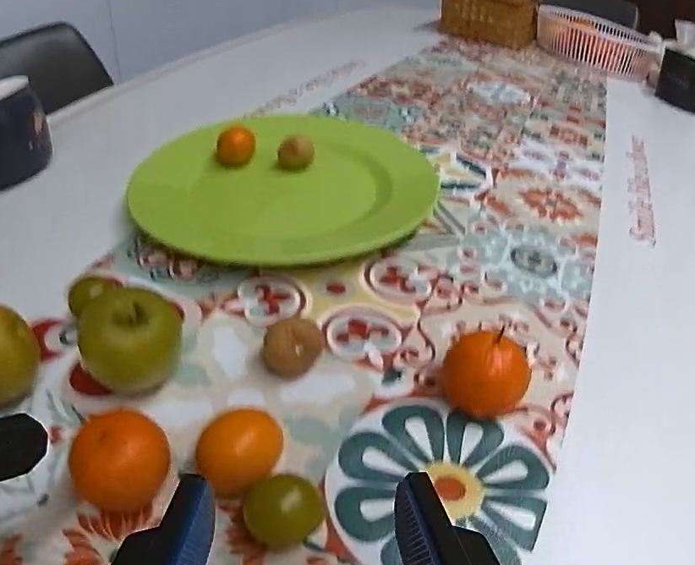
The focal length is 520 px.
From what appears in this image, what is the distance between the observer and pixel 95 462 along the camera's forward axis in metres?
0.166

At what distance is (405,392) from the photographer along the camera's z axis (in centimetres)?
24.1

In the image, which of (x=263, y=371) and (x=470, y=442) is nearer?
(x=470, y=442)

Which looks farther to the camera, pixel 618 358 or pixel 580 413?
pixel 618 358

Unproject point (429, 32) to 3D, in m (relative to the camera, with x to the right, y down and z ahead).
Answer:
(0.158, -0.471, 0.895)

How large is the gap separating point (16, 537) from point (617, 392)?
298mm

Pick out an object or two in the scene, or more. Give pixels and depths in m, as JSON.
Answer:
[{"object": "green plate", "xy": [340, 222], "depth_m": 0.341}, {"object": "pink basket", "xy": [593, 41], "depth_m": 0.782}, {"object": "wicker box", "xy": [489, 16], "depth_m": 0.831}, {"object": "black mug", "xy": [684, 79], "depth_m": 0.699}, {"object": "green apple", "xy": [130, 340], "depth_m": 0.206}]

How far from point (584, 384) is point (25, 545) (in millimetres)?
276

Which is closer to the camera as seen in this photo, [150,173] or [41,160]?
[150,173]

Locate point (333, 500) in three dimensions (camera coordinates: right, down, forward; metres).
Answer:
(-0.005, 0.086, 0.195)

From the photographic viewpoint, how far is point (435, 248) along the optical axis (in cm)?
33.3

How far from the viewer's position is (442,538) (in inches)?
3.58

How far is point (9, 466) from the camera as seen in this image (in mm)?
105

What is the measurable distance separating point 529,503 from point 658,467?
7.8 centimetres

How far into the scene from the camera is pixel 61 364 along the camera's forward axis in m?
0.242

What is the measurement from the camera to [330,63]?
67.2 centimetres

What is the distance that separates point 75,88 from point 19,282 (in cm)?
42.5

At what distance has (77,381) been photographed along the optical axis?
0.234 m
